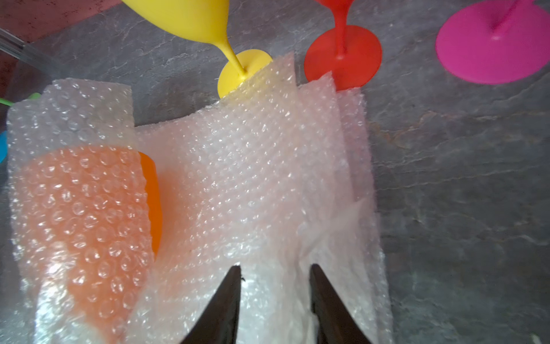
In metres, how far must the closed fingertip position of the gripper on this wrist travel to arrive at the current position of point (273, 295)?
0.051

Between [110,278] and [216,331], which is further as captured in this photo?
[110,278]

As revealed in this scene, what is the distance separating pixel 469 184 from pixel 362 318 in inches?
4.72

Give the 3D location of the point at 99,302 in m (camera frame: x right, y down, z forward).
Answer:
(-0.106, 0.077, 0.119)

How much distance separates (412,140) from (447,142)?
0.024 m

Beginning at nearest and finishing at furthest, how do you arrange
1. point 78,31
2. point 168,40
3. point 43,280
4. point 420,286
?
point 43,280 < point 420,286 < point 168,40 < point 78,31

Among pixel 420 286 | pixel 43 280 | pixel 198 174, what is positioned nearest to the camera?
pixel 43 280

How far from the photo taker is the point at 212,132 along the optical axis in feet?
0.617

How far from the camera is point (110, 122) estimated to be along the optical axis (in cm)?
14.9

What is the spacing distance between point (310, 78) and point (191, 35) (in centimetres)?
11.6

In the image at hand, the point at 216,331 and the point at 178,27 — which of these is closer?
the point at 216,331

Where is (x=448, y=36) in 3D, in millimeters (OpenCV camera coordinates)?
(157, -108, 170)

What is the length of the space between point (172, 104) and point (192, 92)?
0.110 feet

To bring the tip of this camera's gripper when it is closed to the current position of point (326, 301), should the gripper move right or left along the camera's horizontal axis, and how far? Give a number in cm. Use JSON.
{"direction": "right", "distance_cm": 2.0}

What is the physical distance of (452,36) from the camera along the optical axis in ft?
0.553

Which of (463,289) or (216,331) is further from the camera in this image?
(463,289)

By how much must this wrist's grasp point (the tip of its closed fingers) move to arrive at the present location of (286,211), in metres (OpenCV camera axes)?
(0.010, -0.020, 0.051)

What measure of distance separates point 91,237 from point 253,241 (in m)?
0.106

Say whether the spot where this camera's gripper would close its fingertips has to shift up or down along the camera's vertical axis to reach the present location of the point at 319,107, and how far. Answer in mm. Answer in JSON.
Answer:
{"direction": "up", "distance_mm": 97}

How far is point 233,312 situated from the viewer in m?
0.084

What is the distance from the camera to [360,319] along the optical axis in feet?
0.387

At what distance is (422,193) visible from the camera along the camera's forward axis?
15.0 centimetres

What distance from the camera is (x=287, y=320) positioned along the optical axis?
128 mm

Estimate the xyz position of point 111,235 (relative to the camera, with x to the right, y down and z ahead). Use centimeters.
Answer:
(-10.9, 4.2, 13.0)

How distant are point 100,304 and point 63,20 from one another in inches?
25.42

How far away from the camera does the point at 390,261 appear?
0.146 metres

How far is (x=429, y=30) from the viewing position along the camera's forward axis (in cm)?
17.8
